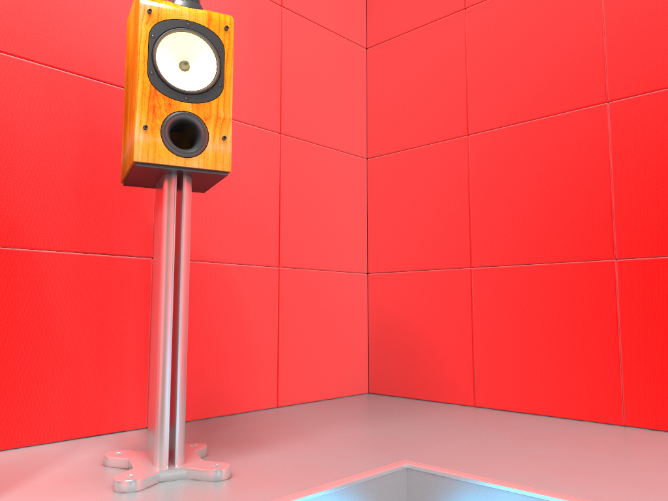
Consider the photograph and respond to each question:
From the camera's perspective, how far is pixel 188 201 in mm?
1262

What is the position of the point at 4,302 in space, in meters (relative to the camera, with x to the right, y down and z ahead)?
(-0.82, 0.13, 1.44)

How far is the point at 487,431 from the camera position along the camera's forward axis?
1654 millimetres

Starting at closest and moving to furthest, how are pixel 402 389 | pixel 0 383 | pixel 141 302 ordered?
1. pixel 0 383
2. pixel 141 302
3. pixel 402 389

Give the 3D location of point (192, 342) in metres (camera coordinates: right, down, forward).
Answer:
(-0.45, 0.29, 1.82)

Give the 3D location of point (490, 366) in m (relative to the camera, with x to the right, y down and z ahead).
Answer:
(0.55, 0.41, 2.04)

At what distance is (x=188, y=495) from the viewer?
108cm

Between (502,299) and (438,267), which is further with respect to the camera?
(438,267)

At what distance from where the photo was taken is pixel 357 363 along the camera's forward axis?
2.38 metres

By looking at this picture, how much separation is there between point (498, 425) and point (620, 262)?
621 mm

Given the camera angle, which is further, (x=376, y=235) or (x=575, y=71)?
(x=376, y=235)

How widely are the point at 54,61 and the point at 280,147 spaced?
0.82 meters

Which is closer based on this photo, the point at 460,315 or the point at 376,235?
the point at 460,315

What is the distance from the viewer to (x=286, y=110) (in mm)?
2188

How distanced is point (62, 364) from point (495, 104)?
165 centimetres

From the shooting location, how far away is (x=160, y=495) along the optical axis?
3.54 ft

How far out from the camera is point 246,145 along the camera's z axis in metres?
2.04

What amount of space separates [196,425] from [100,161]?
0.82 m

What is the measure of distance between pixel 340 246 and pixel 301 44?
2.68 feet

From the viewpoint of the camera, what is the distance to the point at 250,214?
203 centimetres

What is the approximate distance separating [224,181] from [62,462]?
3.25 feet

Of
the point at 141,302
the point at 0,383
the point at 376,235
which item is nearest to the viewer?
the point at 0,383

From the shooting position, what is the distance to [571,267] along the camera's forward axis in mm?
1871
